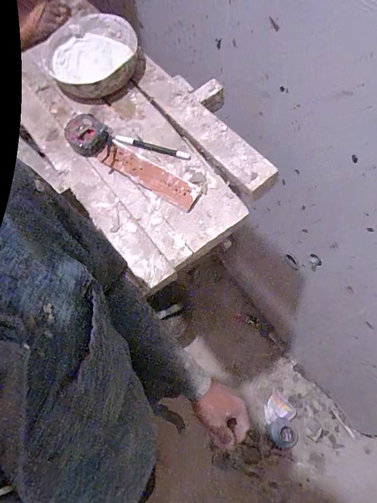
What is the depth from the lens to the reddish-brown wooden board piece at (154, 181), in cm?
60.2
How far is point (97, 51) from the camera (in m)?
0.660
